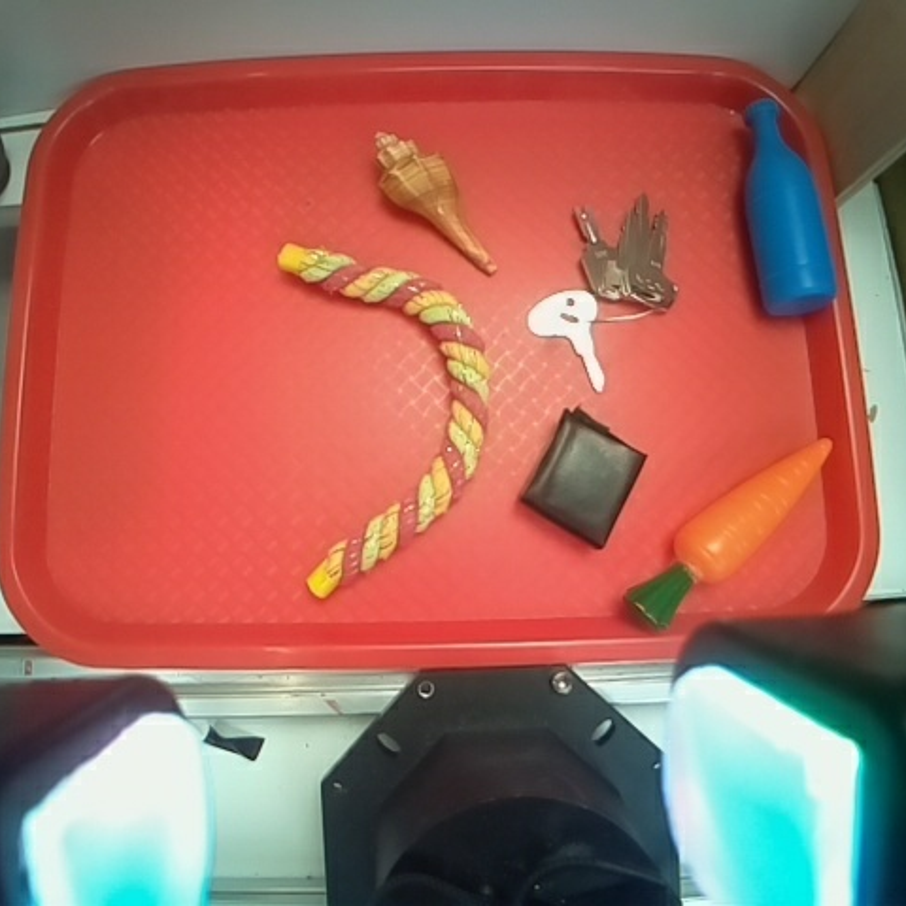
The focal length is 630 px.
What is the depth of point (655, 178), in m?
0.312
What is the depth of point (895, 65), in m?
0.250
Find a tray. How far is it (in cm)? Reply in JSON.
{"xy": [212, 491], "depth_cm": 28.5}
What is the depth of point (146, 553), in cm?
28.2
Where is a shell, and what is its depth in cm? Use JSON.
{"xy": [431, 195], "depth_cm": 29.3}
